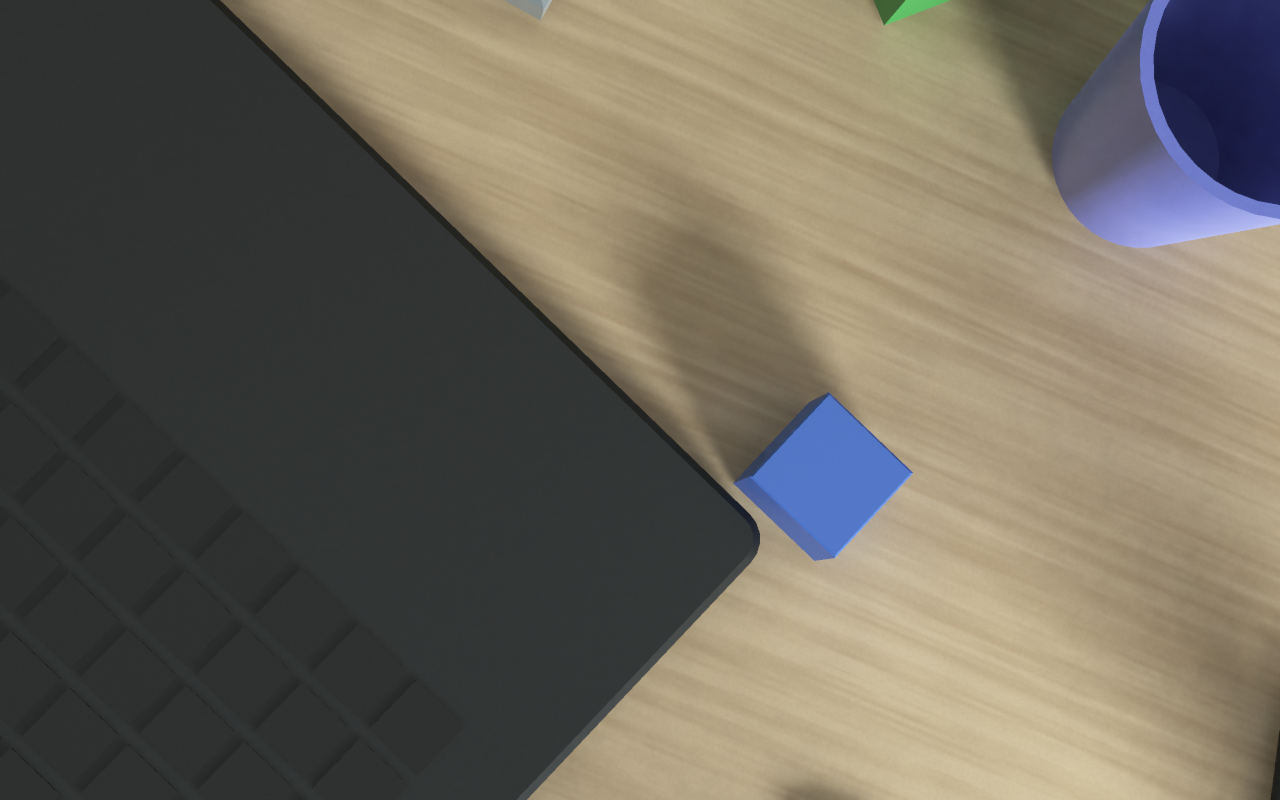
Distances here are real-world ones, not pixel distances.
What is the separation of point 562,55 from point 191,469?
0.455ft

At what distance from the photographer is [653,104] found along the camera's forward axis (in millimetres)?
614

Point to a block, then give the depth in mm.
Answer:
(823, 478), 581 mm

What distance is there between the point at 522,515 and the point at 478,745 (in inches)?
2.19

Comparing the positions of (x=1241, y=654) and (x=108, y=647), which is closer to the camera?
(x=108, y=647)

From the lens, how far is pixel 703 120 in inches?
24.21

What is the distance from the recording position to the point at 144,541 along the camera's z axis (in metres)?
0.576

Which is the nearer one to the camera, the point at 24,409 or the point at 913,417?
the point at 24,409

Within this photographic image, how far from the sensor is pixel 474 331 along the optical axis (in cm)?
59.0

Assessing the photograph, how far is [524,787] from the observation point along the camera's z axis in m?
0.581

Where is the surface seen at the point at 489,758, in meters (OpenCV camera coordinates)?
(-0.036, 0.085, 0.581)

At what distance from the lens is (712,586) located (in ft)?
1.937

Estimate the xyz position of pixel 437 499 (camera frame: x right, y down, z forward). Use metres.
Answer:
(-0.048, 0.024, 0.585)

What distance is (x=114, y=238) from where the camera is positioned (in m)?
0.582

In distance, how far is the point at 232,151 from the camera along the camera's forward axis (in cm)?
58.7

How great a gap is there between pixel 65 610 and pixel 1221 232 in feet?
0.929

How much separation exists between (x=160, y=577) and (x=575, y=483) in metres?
0.101
